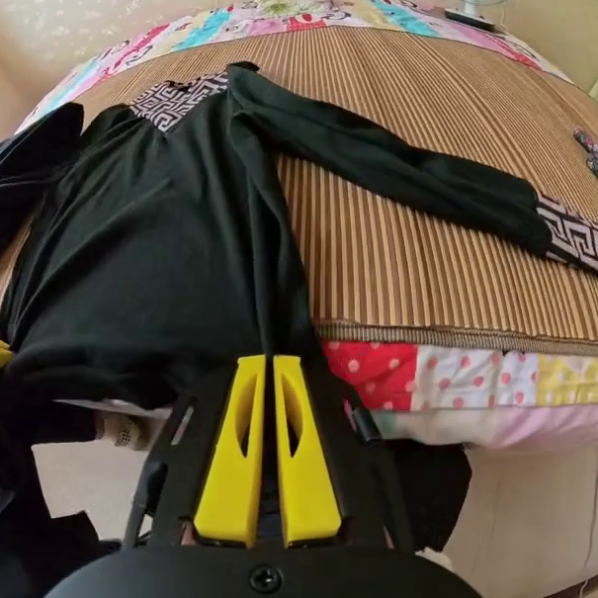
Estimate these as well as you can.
- camera depth of the point at (355, 201): 24.9 centimetres.
- the point at (355, 221) distance to camera: 23.7 centimetres.
- the point at (407, 297) depth estimate: 20.3 centimetres.
- distance camera to the point at (173, 141): 29.3 centimetres.
- the point at (420, 288) camera distance: 20.7 centimetres.
- the point at (173, 141) / the point at (407, 297) distance: 30.7 centimetres.
- camera range to the point at (353, 478): 6.2 centimetres.
- range to the point at (392, 247): 22.3 centimetres.
